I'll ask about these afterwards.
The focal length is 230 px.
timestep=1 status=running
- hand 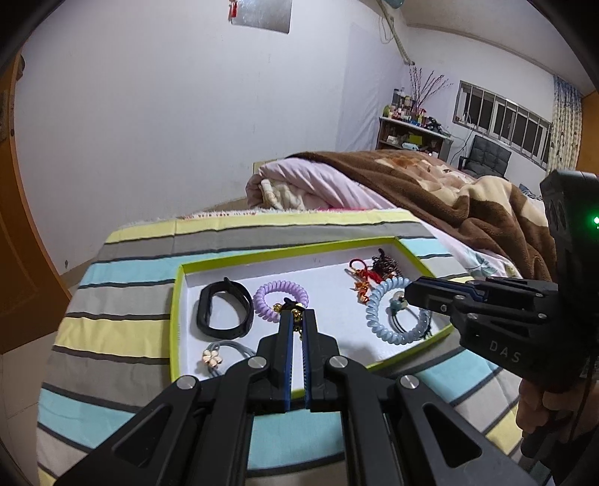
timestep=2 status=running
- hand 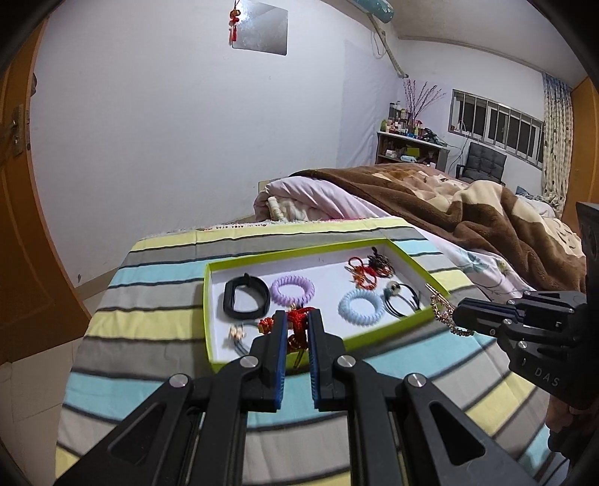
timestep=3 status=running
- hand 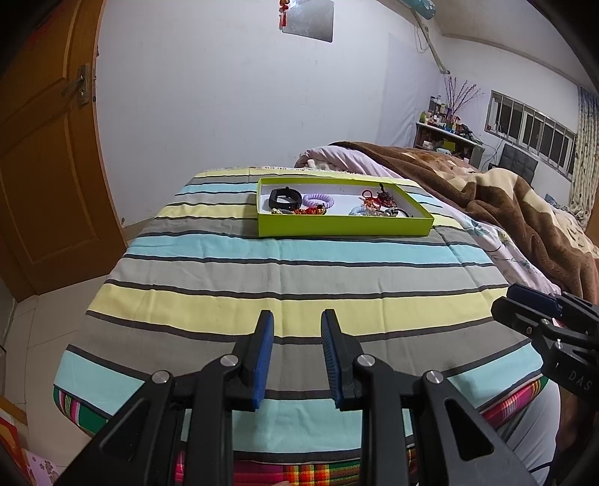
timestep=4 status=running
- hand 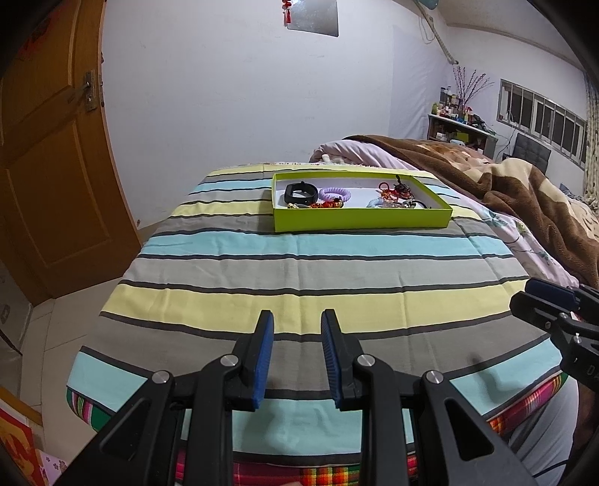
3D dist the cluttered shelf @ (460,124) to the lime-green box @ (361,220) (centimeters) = 238.8
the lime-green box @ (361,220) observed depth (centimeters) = 29.3
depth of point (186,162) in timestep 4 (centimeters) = 111.3
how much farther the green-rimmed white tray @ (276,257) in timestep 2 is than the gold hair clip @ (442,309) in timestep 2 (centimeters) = 15.3
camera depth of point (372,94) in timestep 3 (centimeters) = 145.6
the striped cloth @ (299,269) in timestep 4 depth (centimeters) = 24.5
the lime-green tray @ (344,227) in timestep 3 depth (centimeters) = 30.8
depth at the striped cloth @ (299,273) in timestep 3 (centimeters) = 25.5
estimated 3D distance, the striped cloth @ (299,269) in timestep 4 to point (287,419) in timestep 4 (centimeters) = 15.3
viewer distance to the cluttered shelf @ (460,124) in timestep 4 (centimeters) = 156.8
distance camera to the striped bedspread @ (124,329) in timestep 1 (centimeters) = 18.0
